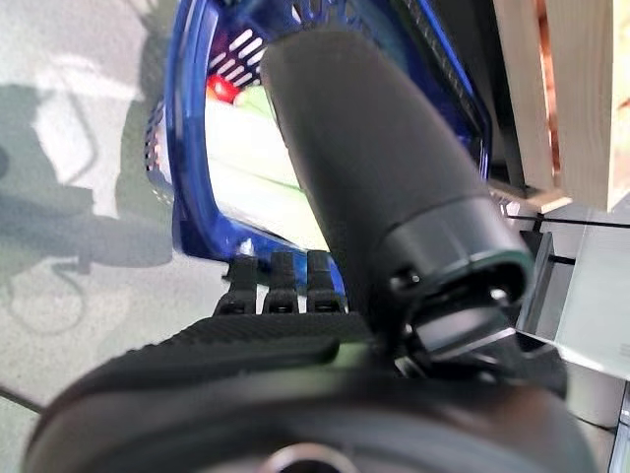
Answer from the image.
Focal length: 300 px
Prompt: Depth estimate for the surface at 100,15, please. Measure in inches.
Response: 15.2

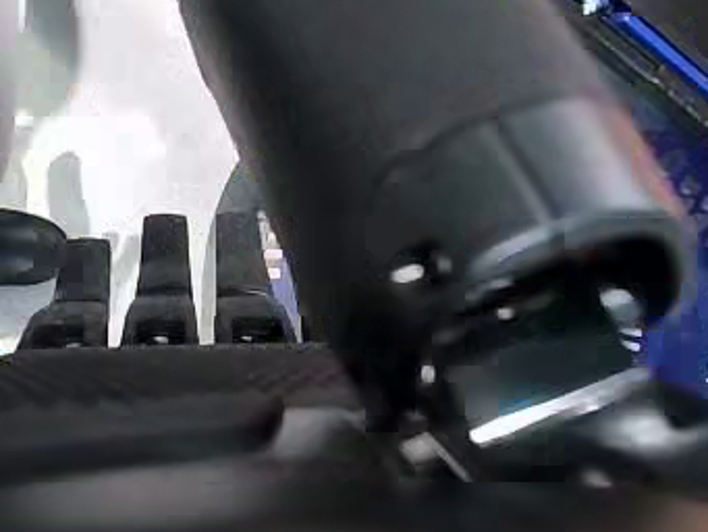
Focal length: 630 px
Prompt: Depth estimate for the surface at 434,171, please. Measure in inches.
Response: 2.2

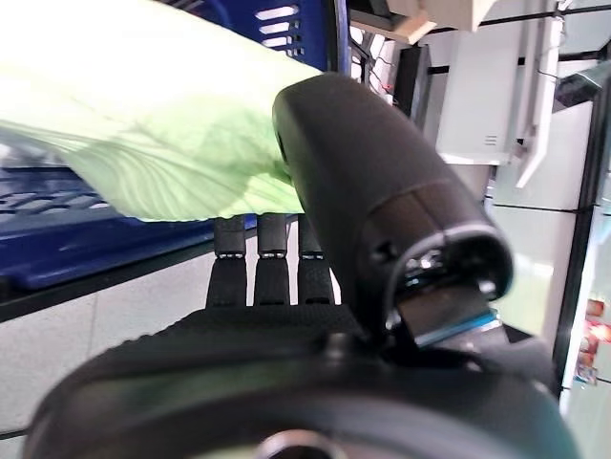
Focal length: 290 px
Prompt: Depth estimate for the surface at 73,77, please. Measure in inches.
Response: 4.2

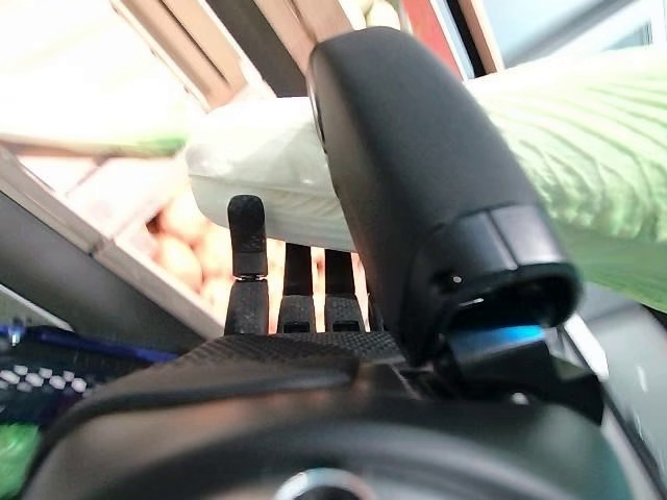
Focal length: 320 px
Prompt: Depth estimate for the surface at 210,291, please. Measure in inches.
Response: 18.2

